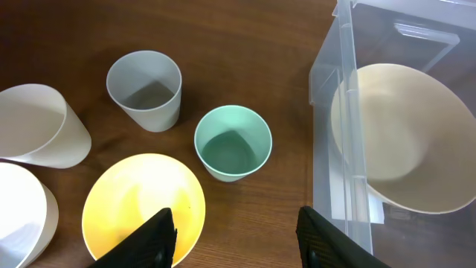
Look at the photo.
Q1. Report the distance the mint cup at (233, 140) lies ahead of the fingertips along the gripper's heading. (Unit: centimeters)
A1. Close to 21.9 centimeters.

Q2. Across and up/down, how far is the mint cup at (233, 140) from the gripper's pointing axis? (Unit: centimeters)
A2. You'd move 0.6 centimeters left and 7.8 centimeters down.

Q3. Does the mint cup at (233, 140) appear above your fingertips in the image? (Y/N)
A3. Y.

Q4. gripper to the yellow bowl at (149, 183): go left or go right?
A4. From what I can see, left.

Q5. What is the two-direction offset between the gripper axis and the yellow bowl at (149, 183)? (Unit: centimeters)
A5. It's 10.7 centimeters left and 10.9 centimeters down.

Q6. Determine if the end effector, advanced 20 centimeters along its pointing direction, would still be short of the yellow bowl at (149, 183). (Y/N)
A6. N

